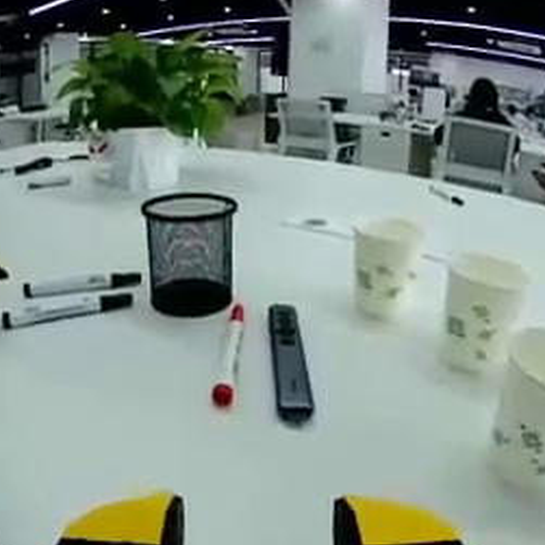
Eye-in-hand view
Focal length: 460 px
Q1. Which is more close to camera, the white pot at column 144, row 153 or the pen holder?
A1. The pen holder.

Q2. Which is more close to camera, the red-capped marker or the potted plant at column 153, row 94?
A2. The red-capped marker.

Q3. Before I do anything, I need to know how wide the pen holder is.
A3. 75mm.

